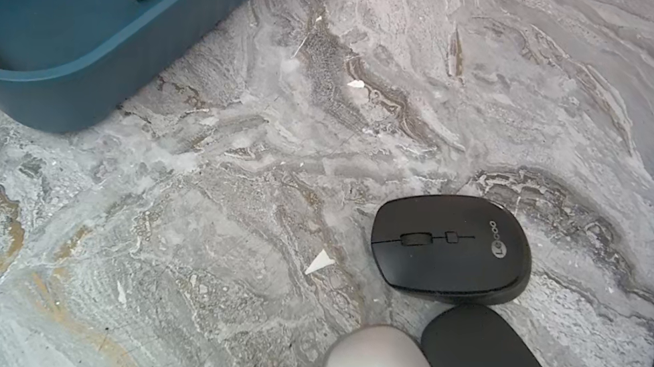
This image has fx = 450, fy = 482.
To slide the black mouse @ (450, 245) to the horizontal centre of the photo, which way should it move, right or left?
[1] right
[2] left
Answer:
2
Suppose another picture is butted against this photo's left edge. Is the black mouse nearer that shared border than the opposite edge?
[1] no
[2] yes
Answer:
1
